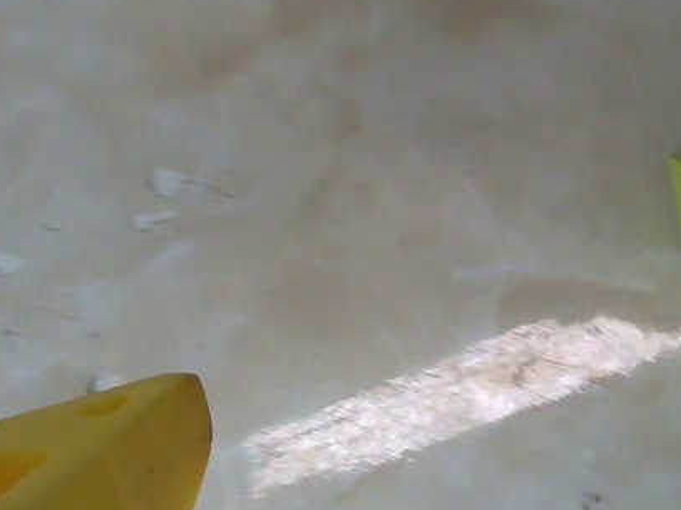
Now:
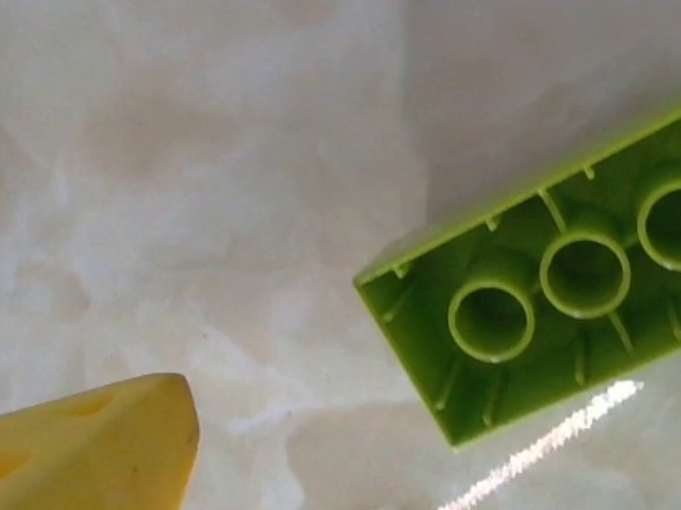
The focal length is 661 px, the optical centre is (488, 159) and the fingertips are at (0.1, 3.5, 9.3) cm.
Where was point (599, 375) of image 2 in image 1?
out of view
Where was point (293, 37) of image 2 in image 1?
out of view
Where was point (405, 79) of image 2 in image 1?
out of view
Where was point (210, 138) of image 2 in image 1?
[536, 21]
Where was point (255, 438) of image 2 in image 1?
[474, 288]
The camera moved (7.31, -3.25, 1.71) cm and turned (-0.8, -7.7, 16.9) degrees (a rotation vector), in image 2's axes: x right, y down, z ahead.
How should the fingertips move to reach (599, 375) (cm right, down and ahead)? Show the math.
In image 1: out of view, so can't triangulate
Depth ≈ 9.9 cm
Right of the camera = (x − centre x) × depth / focal length = (599 − 488) × 9.9 / 661 = 1.7 cm
Down from the camera = (y − centre y) × depth / focal length = (375 − 159) × 9.9 / 661 = 3.2 cm
From the fingertips = (right, down, depth) − fingertips = (1.7, 3.2, 9.9) − (0.1, 3.5, 9.3) = (1.6, -0.3, 0.6) cm
Between the fingers? maybe
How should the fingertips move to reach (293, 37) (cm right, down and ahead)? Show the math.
In image 1: out of view, so can't triangulate
Depth ≈ 12.0 cm
Right of the camera = (x − centre x) × depth / focal length = (293 − 488) × 12.0 / 661 = -3.5 cm
Down from the camera = (y − centre y) × depth / focal length = (37 − 159) × 12.0 / 661 = -2.2 cm
From the fingertips = (right, down, depth) − fingertips = (-3.5, -2.2, 12.0) − (0.1, 3.5, 9.3) = (-3.6, -5.7, 2.7) cm
Between the fingers? no
